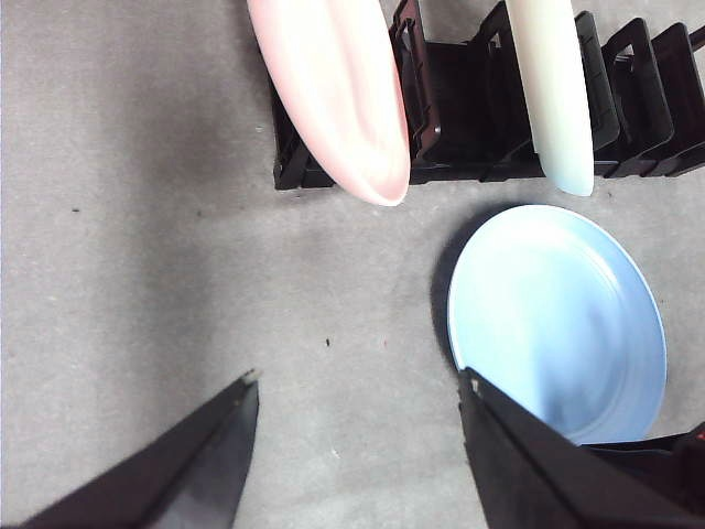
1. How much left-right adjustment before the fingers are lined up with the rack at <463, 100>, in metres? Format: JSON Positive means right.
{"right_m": 0.084}
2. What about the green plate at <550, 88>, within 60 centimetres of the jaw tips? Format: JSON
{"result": true}
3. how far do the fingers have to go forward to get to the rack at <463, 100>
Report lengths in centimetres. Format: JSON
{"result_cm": 33.2}
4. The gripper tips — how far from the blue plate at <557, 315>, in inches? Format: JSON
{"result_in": 13.2}
